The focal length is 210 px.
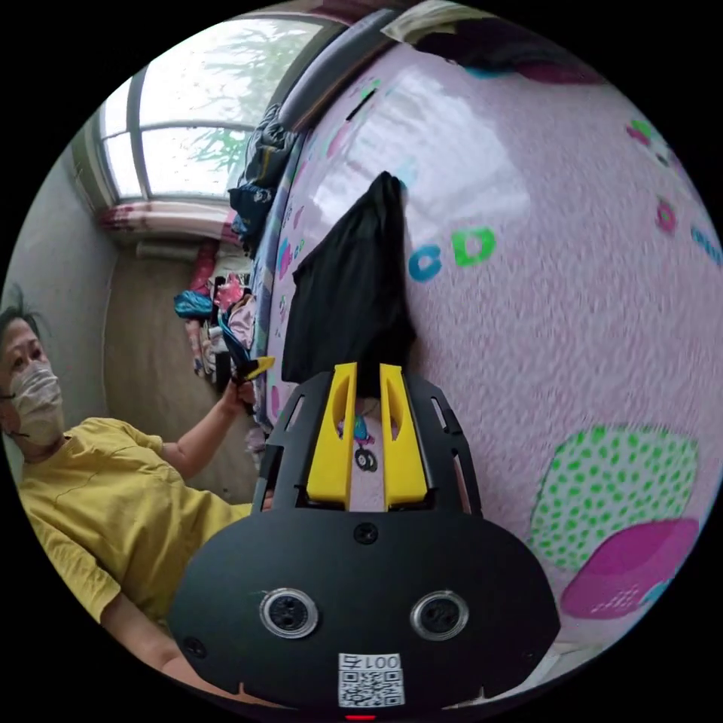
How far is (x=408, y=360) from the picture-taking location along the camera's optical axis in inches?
8.14

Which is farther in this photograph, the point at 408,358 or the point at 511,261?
the point at 408,358

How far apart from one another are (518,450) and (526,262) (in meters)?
0.132

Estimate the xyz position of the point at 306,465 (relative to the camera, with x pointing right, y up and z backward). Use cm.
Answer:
(-1.9, -3.3, -6.7)

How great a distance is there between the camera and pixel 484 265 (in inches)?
5.49

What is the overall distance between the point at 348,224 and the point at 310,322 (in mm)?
161

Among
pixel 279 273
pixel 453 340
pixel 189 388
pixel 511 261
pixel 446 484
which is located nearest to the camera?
pixel 446 484

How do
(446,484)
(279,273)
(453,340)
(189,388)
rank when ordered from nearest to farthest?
(446,484) → (453,340) → (279,273) → (189,388)

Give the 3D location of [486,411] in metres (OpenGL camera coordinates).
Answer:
(0.093, -0.032, -0.143)

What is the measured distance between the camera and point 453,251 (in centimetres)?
16.1

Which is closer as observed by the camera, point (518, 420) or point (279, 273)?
point (518, 420)

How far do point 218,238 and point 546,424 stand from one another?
275.5 cm

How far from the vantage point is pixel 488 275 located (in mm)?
138

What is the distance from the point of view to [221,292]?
1.391m

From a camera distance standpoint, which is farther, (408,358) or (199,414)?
(199,414)

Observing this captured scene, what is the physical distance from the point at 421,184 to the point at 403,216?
0.159 feet

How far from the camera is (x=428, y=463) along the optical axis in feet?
0.220

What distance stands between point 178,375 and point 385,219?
304.7 centimetres

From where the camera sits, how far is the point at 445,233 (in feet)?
0.546

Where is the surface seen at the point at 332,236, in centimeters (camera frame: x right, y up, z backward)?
(-4.8, 20.7, -29.2)

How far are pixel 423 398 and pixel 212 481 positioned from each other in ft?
11.654

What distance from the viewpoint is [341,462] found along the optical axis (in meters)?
0.068

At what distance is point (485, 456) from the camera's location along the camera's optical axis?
5.48 inches
